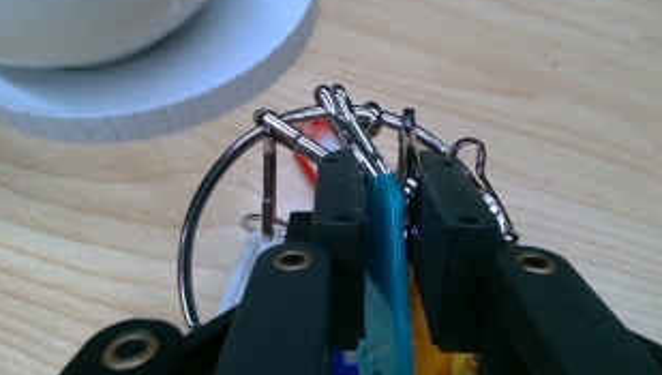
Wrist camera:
**Question:** Which is the more faraway one, the spot at column 273, row 84 or the spot at column 615, row 256? Tell me briefly.
**Answer:** The spot at column 273, row 84 is more distant.

**Question:** Which is the more faraway one, the spot at column 54, row 341 or the spot at column 211, row 101? Tell me briefly.
**Answer:** The spot at column 211, row 101 is more distant.

**Question:** Camera-to-spot at column 116, row 106 range? Tell me briefly.
**Answer:** Depth: 17.5 centimeters.

**Question:** What is the depth value of the spot at column 495, row 131? Tell me briefly.
**Answer:** I'd estimate 18.6 centimeters.

**Question:** How far back from the lens is the spot at column 106, row 155? Tell me briefly.
**Answer:** The depth is 18.0 centimeters.

**Question:** If I drew a straight line from the spot at column 211, row 101 to the spot at column 495, row 131, how long would it be? Tell me briefly.
**Answer:** I get 11.4 centimeters.

